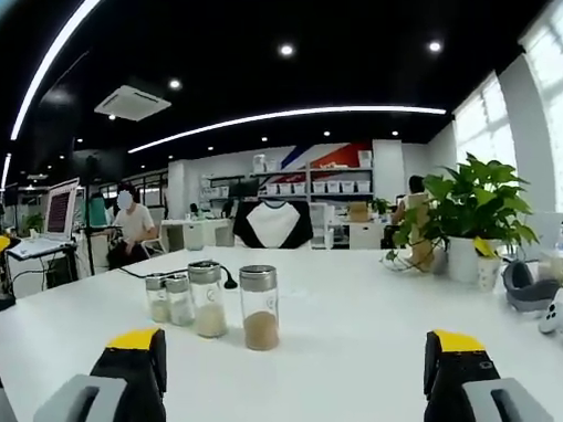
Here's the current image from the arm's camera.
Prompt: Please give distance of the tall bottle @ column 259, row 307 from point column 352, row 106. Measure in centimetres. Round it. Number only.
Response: 374

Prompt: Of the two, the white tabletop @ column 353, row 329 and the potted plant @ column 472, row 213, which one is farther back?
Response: potted plant

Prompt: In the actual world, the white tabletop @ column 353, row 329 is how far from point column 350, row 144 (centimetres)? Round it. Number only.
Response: 524

